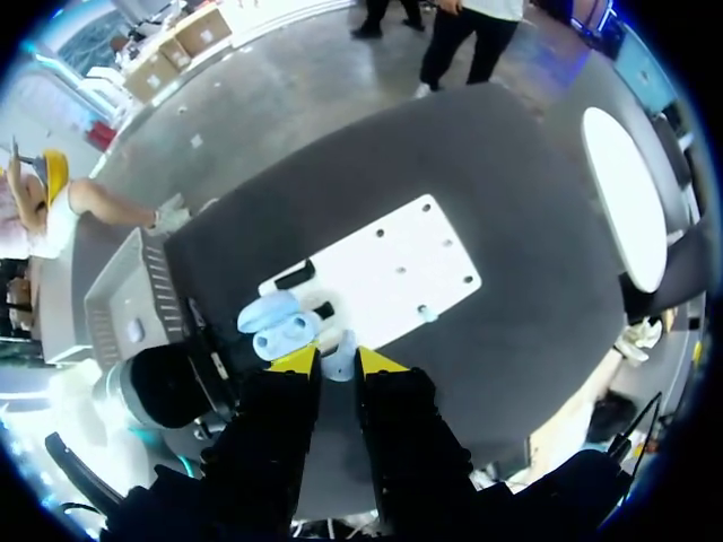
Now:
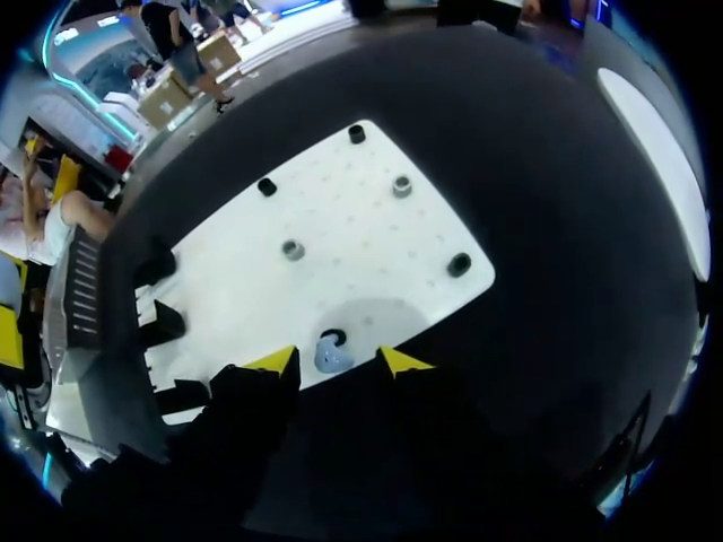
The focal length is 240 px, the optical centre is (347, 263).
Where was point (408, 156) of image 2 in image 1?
[451, 224]
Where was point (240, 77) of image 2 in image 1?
[231, 51]
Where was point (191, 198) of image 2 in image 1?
[305, 223]
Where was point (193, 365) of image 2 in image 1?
[338, 333]
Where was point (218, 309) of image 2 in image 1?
[357, 300]
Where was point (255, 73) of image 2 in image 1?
[248, 48]
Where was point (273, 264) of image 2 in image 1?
[390, 276]
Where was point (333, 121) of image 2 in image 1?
[408, 188]
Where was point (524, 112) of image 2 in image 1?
[511, 190]
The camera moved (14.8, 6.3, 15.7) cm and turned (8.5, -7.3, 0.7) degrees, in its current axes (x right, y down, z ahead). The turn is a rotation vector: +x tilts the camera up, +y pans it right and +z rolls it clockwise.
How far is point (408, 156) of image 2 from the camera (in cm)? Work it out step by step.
Same point in image 1: (451, 224)
Lens distortion: too large to triangulate
Depth by eye ≈ 15.9 cm
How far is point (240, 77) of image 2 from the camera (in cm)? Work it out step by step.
Same point in image 1: (231, 51)
Lens distortion: too large to triangulate
Depth by eye ≈ 177.7 cm
